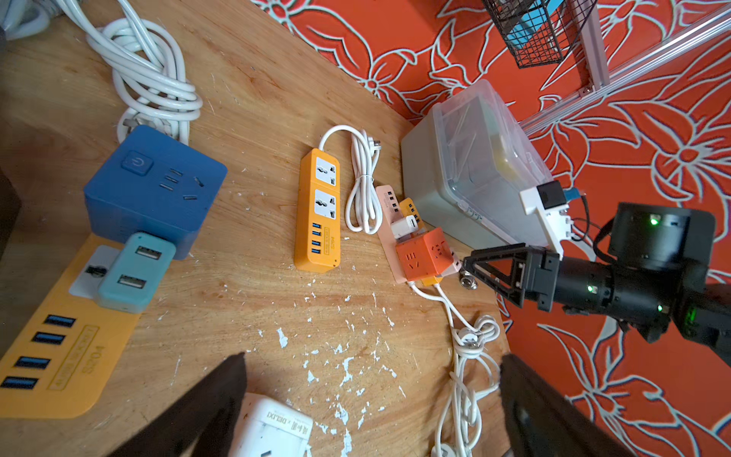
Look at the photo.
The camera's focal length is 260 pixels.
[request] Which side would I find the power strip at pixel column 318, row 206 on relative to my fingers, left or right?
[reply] Left.
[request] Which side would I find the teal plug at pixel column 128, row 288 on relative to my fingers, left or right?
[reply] Left.
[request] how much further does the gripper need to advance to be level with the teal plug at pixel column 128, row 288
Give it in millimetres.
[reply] 57 millimetres.
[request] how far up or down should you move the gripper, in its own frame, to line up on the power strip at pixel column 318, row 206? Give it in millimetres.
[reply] Down by 47 millimetres.
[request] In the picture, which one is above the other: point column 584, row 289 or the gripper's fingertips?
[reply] Point column 584, row 289.
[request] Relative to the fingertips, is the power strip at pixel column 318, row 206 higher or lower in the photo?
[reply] Higher.
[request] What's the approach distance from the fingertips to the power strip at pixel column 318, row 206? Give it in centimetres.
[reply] 24.4 centimetres.
